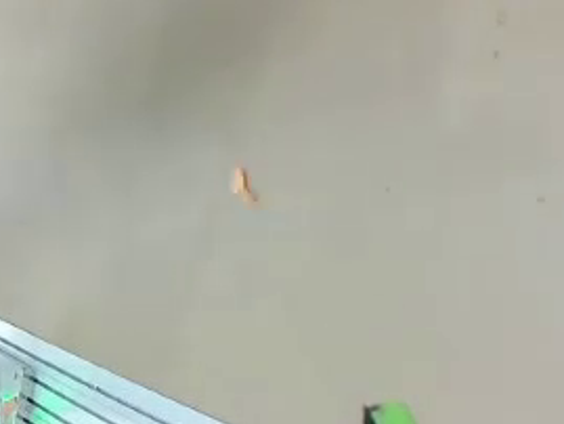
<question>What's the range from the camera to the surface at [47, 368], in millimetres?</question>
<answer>937</answer>
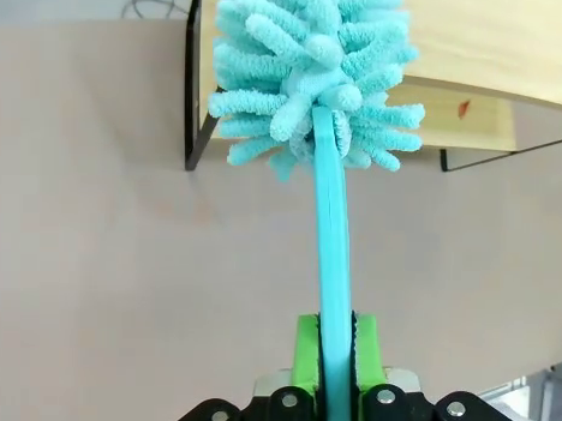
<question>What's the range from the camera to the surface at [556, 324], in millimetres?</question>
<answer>723</answer>
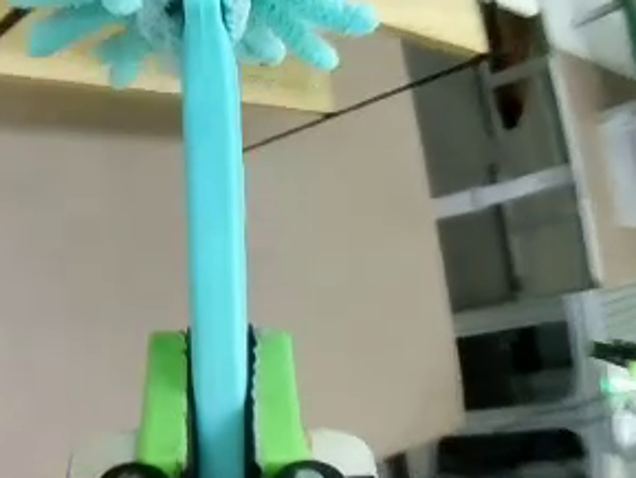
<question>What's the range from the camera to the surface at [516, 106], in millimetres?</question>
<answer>3602</answer>
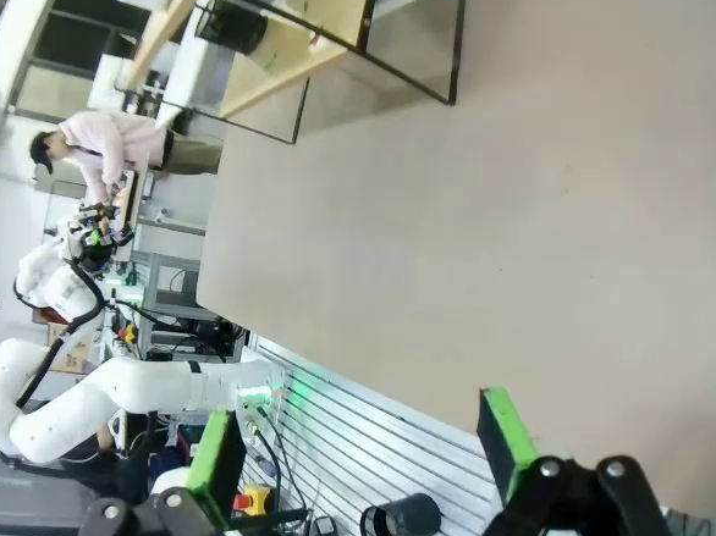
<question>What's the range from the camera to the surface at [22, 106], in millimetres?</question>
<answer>3934</answer>
